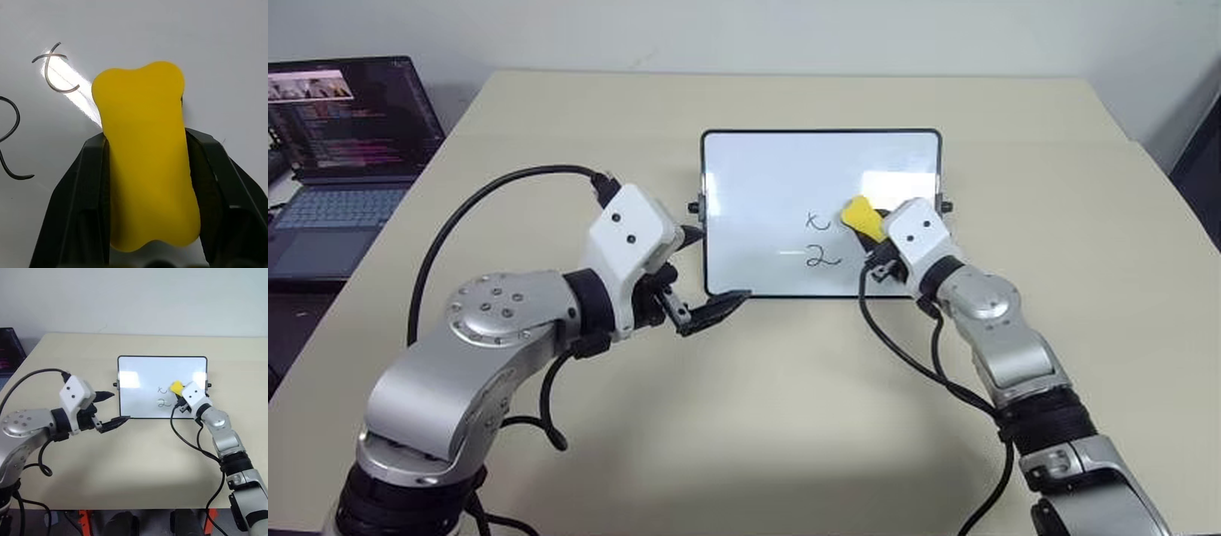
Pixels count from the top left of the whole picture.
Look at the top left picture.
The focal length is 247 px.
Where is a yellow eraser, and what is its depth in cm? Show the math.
Location: (147, 155)
Edge pixels: (136, 69), (155, 239)
Size in the image = √((155 - 136)² + (239 - 69)²) = 171 px
Real size ≈ 6.1 cm
Depth = focal length × real size / size in the image = 247 × 6.1 / 171 = 8.8 cm
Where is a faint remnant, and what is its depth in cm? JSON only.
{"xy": [46, 72], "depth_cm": 12.7}
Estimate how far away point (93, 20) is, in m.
0.132
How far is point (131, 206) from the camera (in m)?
0.080
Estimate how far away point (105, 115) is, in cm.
9.0
